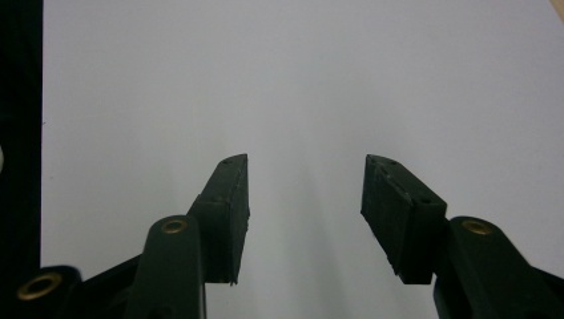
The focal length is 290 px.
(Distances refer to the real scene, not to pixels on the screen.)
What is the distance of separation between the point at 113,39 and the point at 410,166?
280mm

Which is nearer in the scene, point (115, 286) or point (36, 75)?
point (115, 286)

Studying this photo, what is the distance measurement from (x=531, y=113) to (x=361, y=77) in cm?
15.5

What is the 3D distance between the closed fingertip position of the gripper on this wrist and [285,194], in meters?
0.112

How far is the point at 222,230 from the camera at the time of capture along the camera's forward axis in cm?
7.3

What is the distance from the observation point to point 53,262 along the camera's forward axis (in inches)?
7.91

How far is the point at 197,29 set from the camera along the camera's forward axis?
264 millimetres

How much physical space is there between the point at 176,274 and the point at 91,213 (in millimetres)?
199

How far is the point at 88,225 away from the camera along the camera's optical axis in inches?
8.24

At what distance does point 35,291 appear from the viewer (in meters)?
0.055

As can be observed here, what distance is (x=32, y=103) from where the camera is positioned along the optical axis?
290 millimetres

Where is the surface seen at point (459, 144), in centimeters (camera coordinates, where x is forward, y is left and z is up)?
(24.2, -15.0, 1.3)

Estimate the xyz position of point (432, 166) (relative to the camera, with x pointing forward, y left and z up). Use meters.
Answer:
(0.235, -0.123, -0.006)

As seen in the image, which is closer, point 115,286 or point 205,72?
point 115,286

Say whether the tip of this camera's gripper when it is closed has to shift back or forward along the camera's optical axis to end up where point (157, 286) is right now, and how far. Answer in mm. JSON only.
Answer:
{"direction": "back", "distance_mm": 61}

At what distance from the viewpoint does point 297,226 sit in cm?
21.5

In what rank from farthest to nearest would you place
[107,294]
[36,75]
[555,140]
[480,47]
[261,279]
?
[36,75]
[480,47]
[555,140]
[261,279]
[107,294]

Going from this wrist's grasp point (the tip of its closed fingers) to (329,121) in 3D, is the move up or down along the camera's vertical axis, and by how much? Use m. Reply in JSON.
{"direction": "up", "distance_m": 0.038}

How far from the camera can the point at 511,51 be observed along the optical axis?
10.84 inches

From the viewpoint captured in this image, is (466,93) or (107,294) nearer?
(107,294)

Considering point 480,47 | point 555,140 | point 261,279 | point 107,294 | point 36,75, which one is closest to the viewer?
point 107,294

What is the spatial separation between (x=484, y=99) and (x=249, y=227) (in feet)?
0.771

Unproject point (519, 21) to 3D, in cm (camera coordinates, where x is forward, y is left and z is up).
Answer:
(28.7, -23.8, 13.7)

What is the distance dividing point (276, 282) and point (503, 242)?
166 mm

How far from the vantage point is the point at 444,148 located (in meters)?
0.240

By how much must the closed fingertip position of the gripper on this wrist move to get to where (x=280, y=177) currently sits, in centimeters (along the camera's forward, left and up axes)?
(11.3, 1.0, -0.8)

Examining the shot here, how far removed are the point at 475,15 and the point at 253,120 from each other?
0.249 meters
